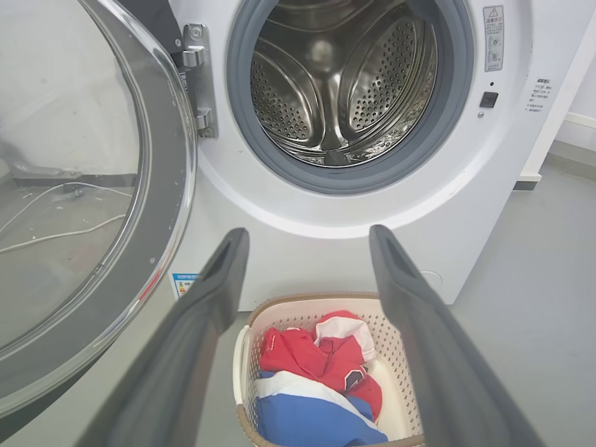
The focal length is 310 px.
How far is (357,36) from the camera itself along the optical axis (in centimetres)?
68.9

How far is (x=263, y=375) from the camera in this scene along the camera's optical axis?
1.586ft

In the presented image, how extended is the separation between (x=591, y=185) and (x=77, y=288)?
5.962 feet

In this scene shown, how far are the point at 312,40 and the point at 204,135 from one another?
16.95 inches

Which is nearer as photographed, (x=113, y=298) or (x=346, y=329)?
(x=113, y=298)

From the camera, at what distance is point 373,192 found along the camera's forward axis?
0.515m

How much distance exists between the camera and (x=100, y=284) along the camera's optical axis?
1.034 feet

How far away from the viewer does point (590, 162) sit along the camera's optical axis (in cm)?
143.3

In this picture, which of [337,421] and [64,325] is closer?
[64,325]

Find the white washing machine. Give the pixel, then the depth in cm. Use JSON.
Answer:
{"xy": [312, 248], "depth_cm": 55.8}

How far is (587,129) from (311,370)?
193.5 cm

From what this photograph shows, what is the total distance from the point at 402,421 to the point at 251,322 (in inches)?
12.07

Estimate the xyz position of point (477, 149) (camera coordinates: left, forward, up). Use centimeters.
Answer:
(-29.0, 47.0, 12.0)

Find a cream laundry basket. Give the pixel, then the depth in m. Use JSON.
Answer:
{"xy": [245, 347], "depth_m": 0.474}

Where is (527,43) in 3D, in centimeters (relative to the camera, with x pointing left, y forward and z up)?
(-30.5, 36.8, 24.1)

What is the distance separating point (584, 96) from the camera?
1.396m

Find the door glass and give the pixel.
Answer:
(21, 243)

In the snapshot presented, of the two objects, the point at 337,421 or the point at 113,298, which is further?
the point at 337,421

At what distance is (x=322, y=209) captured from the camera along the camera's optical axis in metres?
0.530

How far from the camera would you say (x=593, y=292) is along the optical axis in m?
0.756
